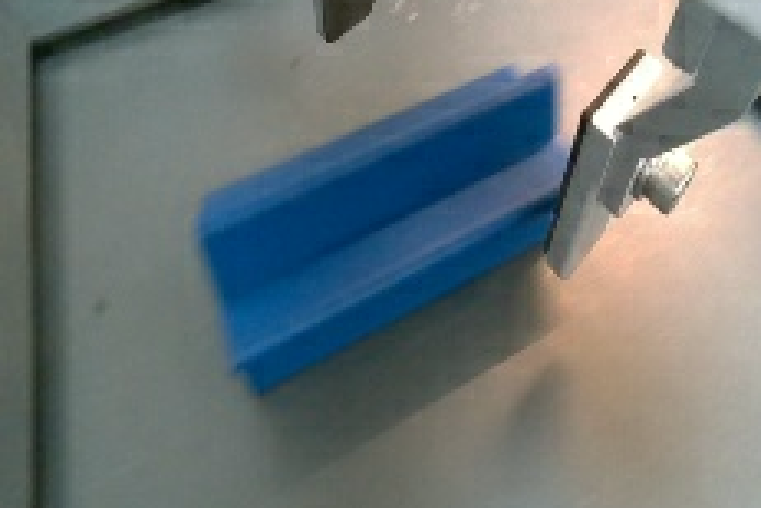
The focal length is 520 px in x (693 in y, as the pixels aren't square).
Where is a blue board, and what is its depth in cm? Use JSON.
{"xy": [311, 255], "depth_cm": 13.1}
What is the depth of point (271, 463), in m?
0.133
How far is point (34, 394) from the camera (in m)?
0.140
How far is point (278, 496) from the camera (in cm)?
12.9
